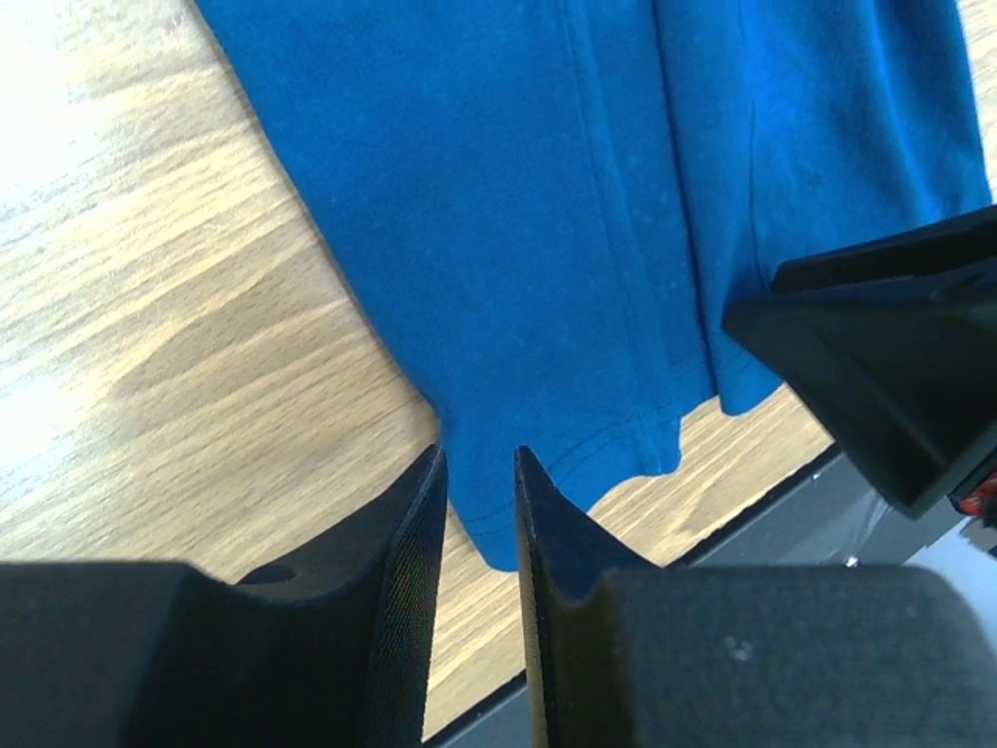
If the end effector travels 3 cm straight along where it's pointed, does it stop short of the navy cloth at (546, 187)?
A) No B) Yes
B

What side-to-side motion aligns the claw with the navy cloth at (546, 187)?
Right: 1.8 cm

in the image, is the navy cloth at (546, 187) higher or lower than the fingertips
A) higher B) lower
A

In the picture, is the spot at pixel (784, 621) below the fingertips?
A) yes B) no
A

